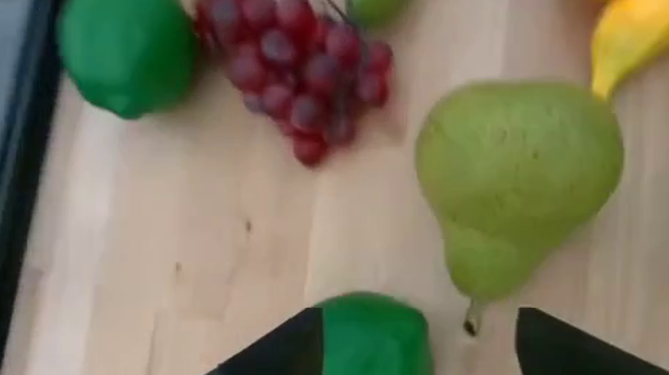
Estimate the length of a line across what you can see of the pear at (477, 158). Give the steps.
Real size ≈ 7.1 cm
Edges: (430, 111), (562, 242)
Size in pixels = √((562 - 430)² + (242 - 111)²) = 186 px
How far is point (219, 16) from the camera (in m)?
0.233
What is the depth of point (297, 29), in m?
0.224
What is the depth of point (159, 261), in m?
0.277
